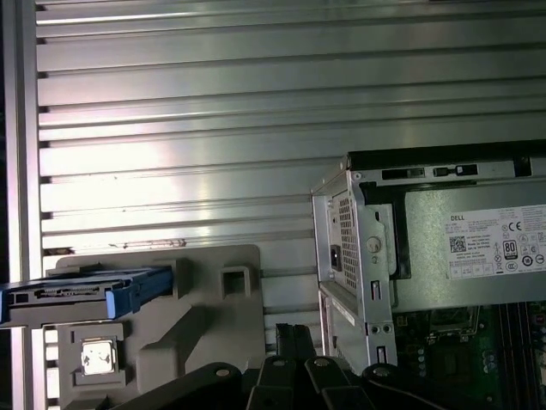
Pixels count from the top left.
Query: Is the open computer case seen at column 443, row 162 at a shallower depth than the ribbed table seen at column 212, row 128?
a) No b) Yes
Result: b)
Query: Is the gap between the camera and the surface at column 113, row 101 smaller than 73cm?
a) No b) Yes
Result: b)
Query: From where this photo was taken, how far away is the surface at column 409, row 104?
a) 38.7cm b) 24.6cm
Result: a)
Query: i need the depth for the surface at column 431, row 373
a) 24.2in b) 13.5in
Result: b)
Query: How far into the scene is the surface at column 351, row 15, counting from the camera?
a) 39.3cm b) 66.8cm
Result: a)
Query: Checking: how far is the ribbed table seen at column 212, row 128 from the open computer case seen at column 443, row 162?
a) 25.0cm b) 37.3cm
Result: a)
